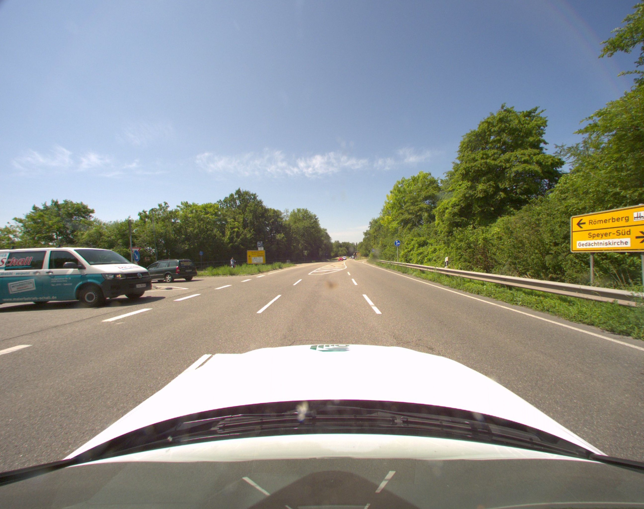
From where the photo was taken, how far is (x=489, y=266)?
41.2 ft

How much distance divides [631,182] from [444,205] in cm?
1044

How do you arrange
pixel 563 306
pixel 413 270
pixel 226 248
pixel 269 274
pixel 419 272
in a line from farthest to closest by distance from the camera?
pixel 226 248
pixel 269 274
pixel 413 270
pixel 419 272
pixel 563 306

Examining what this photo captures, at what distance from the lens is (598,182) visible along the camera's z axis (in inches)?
324

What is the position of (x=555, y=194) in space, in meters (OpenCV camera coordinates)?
(9.69, -2.42, 10.18)

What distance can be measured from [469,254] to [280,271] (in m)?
15.9

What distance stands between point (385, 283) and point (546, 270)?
21.0 feet

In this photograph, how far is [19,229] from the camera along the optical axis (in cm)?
2785

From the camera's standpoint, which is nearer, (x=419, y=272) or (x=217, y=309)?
(x=217, y=309)

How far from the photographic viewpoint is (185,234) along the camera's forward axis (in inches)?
1323

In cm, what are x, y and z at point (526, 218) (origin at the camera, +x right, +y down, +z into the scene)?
(891, -151, 1074)

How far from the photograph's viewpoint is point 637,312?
14.0 feet

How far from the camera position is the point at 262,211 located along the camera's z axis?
50.4m

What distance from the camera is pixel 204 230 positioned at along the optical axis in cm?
3639

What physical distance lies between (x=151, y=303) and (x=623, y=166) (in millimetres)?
14706

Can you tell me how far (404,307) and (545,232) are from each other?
734 cm

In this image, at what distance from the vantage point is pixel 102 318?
5974 millimetres

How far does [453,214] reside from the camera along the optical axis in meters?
16.7

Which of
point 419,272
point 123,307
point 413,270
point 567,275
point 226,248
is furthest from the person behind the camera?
point 226,248

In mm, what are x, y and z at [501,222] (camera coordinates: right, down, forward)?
(9459, -1643, 13059)

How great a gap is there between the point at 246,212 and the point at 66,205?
24.4 metres

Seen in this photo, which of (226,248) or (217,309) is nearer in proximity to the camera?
(217,309)
